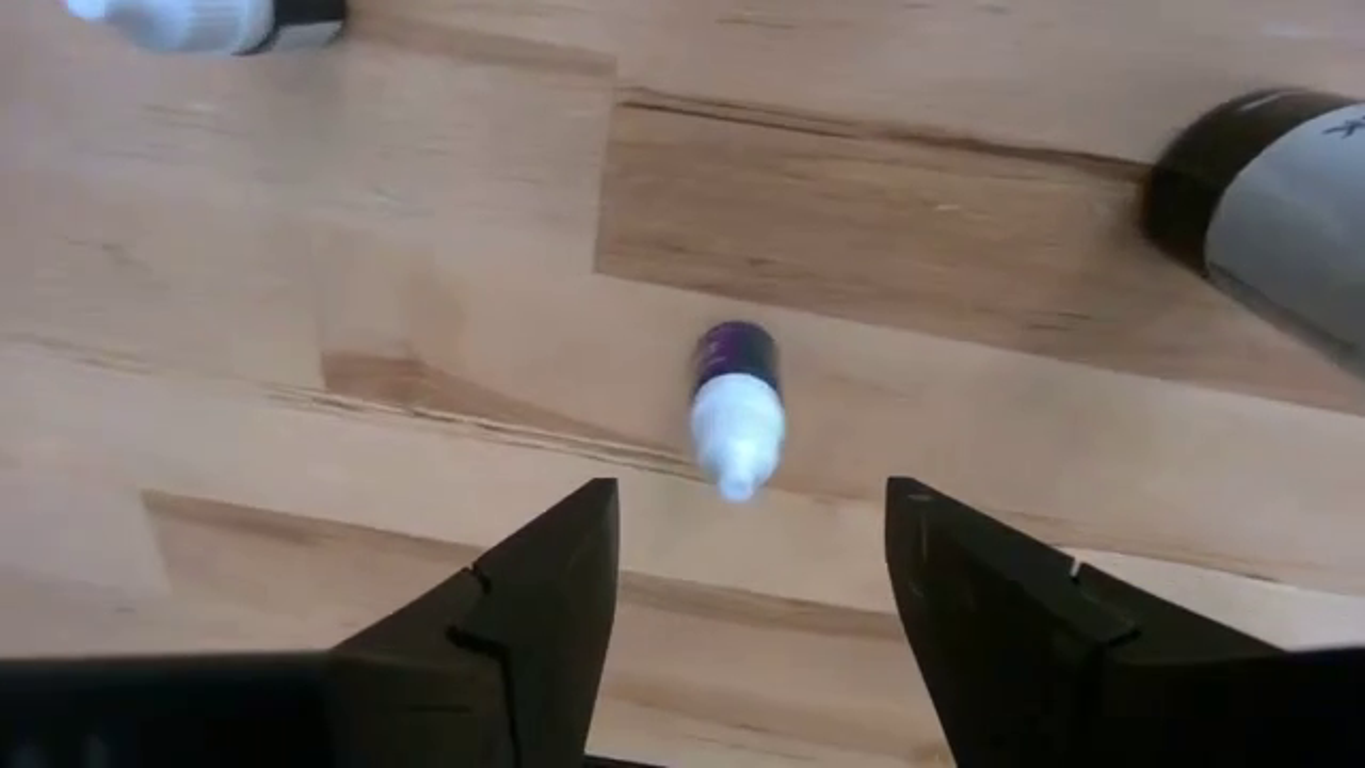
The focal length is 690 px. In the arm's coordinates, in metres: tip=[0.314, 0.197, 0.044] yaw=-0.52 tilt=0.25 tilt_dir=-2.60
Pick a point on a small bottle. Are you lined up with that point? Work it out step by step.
Small bottle: pixel (736, 395)
Spot straight below the gripper: (759, 437)
Offset right in the picture ~ -0.005 m
Offset up in the picture ~ 0.004 m
Picture right, in the arm's axes = (cos(yaw), sin(yaw)) = (cos(-0.52), sin(-0.52)) = (0.868, -0.497)
Picture up, in the arm's axes = (-sin(yaw), cos(yaw)) = (0.497, 0.868)
Move = offset right * picture right + offset up * picture up = -0.005 * (0.868, -0.497) + 0.004 * (0.497, 0.868) = (-0.002, 0.006) m
Target = tip + move = (0.314, 0.197) + (-0.002, 0.006) = (0.312, 0.203) m
Distance to move = sqrt((-0.002)**2 + 0.006**2) = 0.006 m
Lined up (within 0.02 m)? 0.006 < 0.02, so yes
